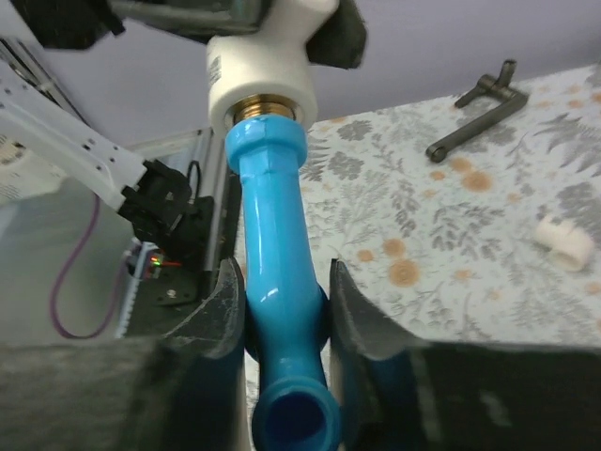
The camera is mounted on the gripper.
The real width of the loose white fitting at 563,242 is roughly 0.043 metres.
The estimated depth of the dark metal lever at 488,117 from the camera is 0.564 metres.
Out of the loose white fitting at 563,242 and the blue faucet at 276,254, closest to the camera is the blue faucet.
